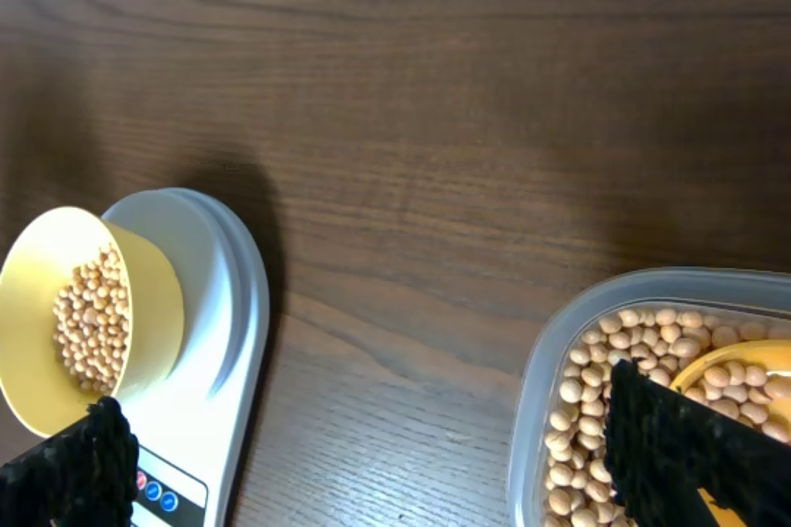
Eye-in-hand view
What is the current distance between the fingertips and the pale yellow bowl at pixel <59, 242>? The gap is 24.6 cm.
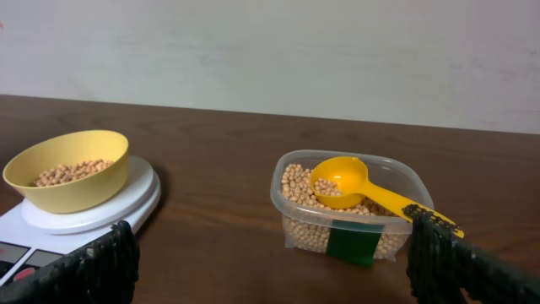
What is the current distance between the fingertips and the scale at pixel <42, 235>? The gap is 30.1 cm.
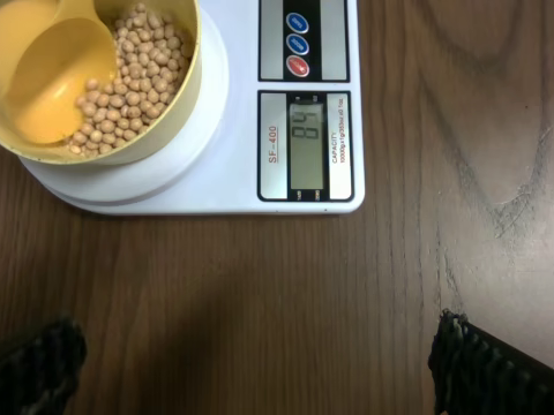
What is the current distance between the fingertips and the scoop? The gap is 19.6 cm.
